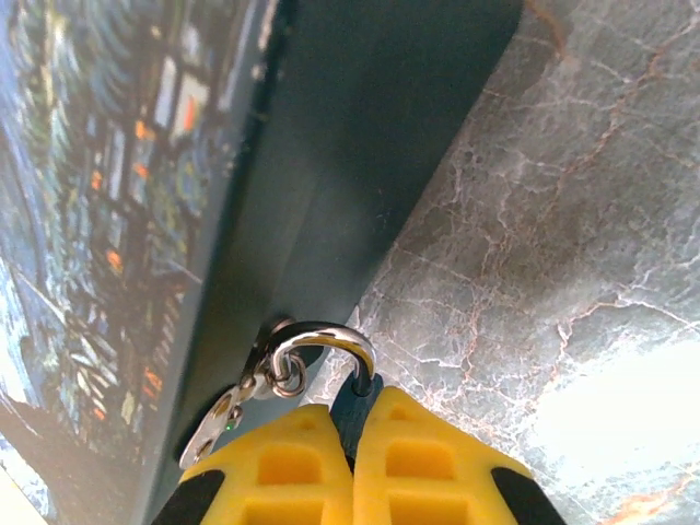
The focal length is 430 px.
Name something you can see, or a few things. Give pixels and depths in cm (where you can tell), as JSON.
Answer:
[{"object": "Starry Night tin", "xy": [329, 164]}, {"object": "teal padlock", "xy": [356, 401], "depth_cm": 8.7}]

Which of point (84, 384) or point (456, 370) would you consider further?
point (456, 370)

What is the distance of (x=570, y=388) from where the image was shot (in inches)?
4.20

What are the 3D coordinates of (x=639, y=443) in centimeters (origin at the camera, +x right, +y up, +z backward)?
(6.9, -4.5, -10.2)

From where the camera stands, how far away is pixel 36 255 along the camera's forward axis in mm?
67

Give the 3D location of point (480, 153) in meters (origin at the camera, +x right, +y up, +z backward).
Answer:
(0.029, 0.024, -0.099)

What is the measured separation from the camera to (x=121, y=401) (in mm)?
68

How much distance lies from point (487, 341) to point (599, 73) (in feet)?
0.222

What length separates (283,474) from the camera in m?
0.072

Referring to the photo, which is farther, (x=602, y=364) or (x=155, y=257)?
(x=602, y=364)

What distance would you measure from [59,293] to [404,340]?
89mm

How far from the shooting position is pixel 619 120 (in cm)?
8.3

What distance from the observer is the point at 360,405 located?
0.283 ft

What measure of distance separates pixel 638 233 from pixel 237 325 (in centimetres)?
8.1

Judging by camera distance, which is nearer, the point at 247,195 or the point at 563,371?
the point at 247,195

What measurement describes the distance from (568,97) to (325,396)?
0.121 m

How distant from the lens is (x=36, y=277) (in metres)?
0.069

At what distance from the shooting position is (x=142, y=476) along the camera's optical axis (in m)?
0.073
